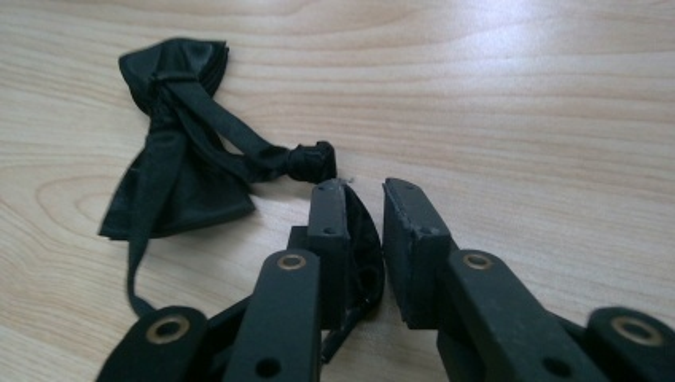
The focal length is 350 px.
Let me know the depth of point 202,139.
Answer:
about 12.6 centimetres
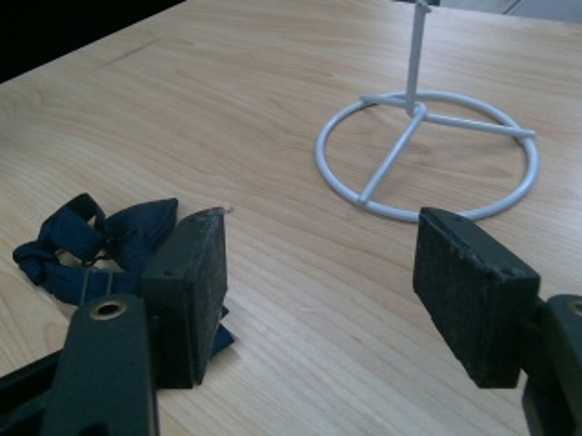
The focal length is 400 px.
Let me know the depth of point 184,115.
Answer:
about 32.4 centimetres
